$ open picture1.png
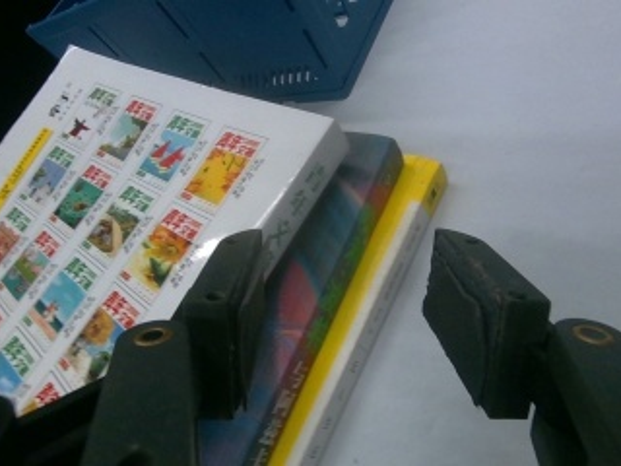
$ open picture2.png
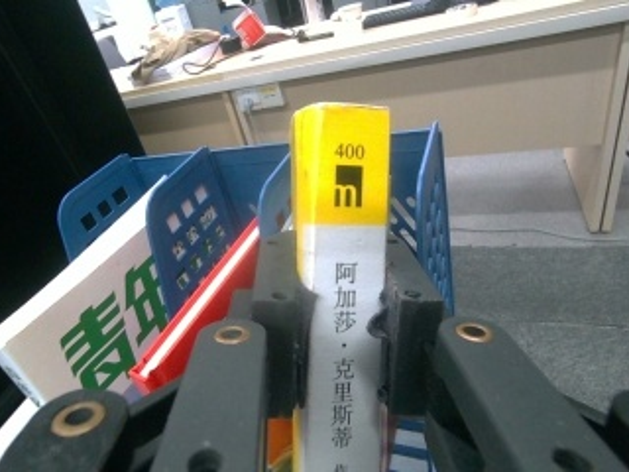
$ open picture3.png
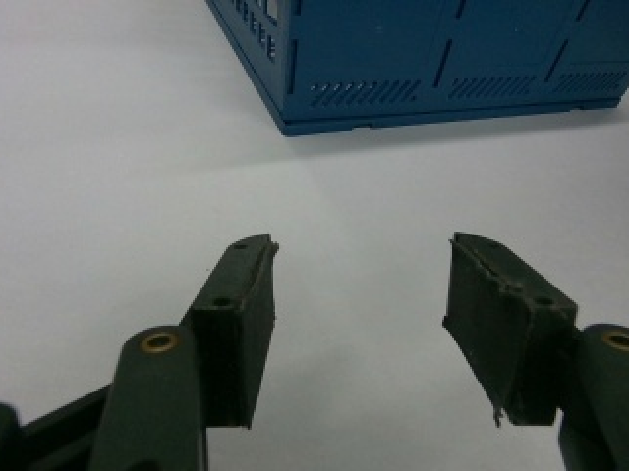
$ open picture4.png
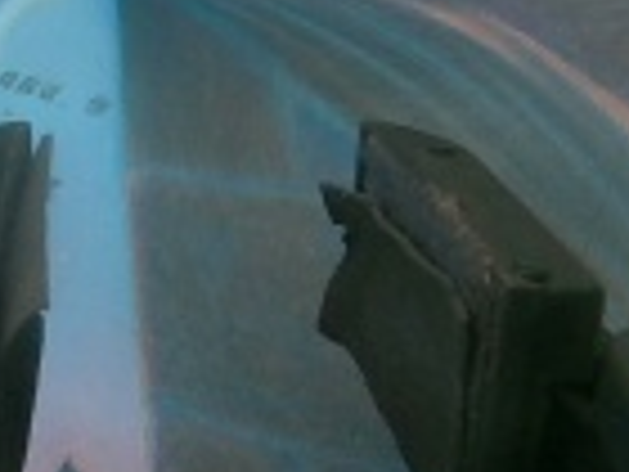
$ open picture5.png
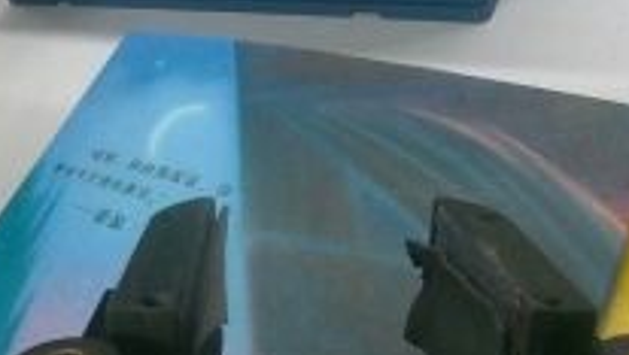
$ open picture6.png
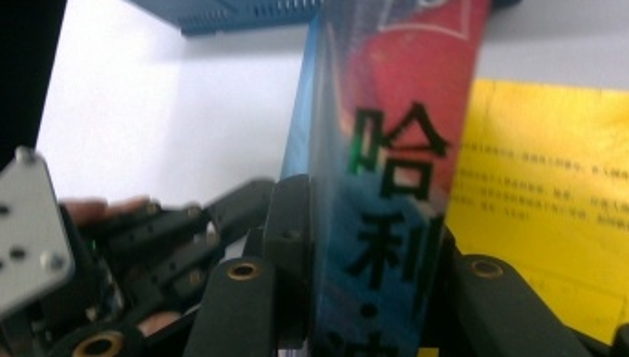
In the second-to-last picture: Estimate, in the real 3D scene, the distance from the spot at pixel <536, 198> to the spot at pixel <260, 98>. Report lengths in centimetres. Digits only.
7.9
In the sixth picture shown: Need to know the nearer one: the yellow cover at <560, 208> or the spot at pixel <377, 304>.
spot at pixel <377, 304>
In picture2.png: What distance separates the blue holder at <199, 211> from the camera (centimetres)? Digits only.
30.8
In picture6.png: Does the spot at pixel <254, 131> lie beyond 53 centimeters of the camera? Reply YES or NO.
NO
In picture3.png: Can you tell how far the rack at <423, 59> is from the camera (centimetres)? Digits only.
21.5
